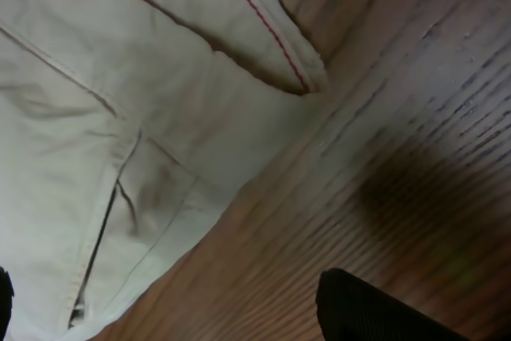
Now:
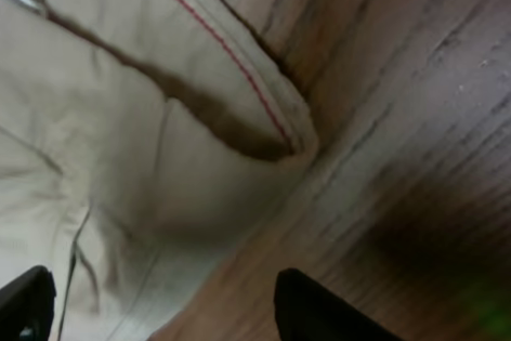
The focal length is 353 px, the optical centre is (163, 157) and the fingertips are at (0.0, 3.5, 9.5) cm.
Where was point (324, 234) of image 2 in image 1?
[327, 187]
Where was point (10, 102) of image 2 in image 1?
[75, 52]
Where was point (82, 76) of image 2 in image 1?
[141, 31]
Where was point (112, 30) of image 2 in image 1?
out of view
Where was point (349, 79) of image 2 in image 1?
[356, 58]
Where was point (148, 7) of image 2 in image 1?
out of view
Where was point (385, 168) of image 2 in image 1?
[380, 131]
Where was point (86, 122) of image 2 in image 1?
[140, 70]
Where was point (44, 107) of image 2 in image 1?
[105, 57]
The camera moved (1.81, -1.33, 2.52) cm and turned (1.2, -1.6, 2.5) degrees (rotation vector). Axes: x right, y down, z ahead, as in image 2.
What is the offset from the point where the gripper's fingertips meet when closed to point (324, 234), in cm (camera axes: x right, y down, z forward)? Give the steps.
Match in image 1: (327, 187)
Lens distortion: small
Corrected for the turn = (327, 187) rotated by (-1.2, 1.6, -2.5) degrees = (341, 187)
Disparity in y = 187 − 234 = -47 px
Pixels from centre = 187 − 157 = 30 px
Depth = (focal length × move down − pixels from centre × move ahead) / disparity = (353 × (-1.33) − 30 × 2.52) / (-47) = (-469.49 − 75.6) / (-47) = -545.09 / (-47) = 11.6 cm
Right of the camera = (x − centre x) × depth / focal length = (324 − 163) × 11.6 / 353 = 5.3 cm
Down from the camera = (y − centre y) × depth / focal length = (234 − 157) × 11.6 / 353 = 2.5 cm
Offset = (right, down, depth) − fingertips = (5.3, 2.5, 11.6) − (0.0, 3.5, 9.5) = (5.3, -1.0, 2.1) cm
Between the fingers? no
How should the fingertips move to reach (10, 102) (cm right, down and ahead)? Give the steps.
Match in image 1: (75, 52)
Lens distortion: small
Corrected for the turn = (75, 52) rotated by (-1.2, 1.6, -2.5) degrees = (82, 64)
Disparity in x = 82 − 10 = 72 px
Pixels from centre = 82 − 163 = -81 px
Depth = (focal length × move right − pixels from centre × move ahead) / disparity = (353 × 1.81 − (-81) × 2.52) / 72 = (638.93 − (-204.12)) / 72 = 843.05 / 72 = 11.7 cm
Right of the camera = (x − centre x) × depth / focal length = (10 − 163) × 11.7 / 353 = -5.1 cm
Down from the camera = (y − centre y) × depth / focal length = (102 − 157) × 11.7 / 353 = -1.8 cm
Offset = (right, down, depth) − fingertips = (-5.1, -1.8, 11.7) − (0.0, 3.5, 9.5) = (-5.1, -5.3, 2.2) cm
Between the fingers? no
